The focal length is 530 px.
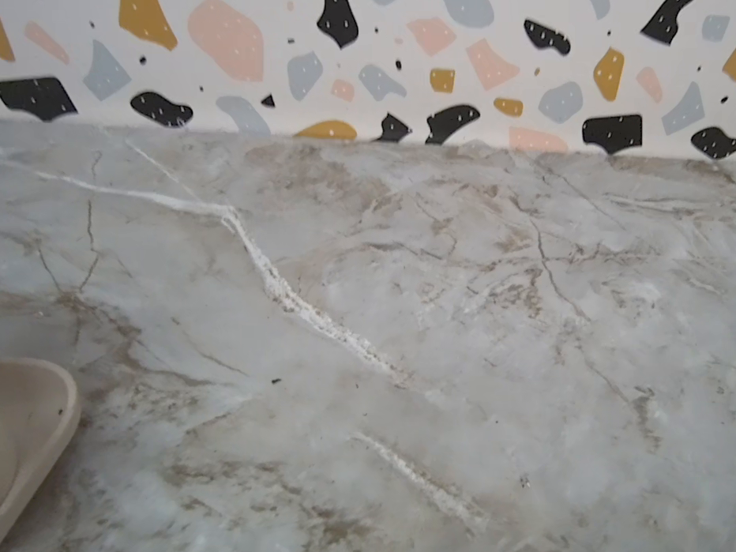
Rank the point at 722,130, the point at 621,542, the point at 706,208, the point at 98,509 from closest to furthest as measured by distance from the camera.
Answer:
the point at 621,542 < the point at 98,509 < the point at 706,208 < the point at 722,130

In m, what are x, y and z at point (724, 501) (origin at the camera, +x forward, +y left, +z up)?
(0.187, -0.145, -0.087)

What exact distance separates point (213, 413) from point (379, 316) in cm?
8.9

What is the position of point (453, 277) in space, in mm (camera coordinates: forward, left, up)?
(316, -53, -1)

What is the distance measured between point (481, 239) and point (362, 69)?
0.206 metres

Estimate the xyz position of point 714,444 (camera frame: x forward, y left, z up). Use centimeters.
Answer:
(20.7, -15.5, -7.1)

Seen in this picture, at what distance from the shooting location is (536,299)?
0.964 feet

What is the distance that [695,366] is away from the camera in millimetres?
242

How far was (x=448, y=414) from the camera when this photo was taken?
24.0 cm

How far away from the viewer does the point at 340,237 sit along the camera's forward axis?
0.358m

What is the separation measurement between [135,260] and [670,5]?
42.4 cm

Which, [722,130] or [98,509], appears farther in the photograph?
[722,130]

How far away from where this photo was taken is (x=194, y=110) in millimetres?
524

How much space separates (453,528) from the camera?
0.654 ft

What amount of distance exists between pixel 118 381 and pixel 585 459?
0.214 m

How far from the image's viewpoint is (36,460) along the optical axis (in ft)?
0.762

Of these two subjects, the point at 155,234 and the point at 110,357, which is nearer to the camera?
the point at 110,357

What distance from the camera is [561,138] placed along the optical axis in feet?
1.533

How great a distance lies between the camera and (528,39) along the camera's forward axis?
1.413 ft

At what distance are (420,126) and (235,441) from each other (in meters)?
0.327

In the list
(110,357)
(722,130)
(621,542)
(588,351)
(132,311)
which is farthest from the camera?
(722,130)

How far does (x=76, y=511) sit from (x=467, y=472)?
0.477 feet
